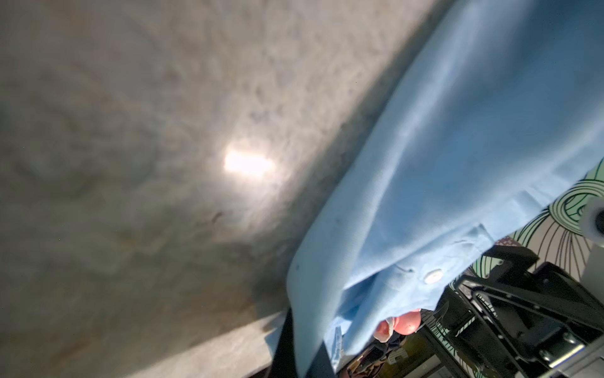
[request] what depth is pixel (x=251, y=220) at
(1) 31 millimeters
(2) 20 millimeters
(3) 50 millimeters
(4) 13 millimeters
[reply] 3
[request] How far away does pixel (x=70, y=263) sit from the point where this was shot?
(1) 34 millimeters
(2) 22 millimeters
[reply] 1
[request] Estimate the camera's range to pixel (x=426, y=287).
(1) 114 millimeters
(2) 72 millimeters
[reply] 1
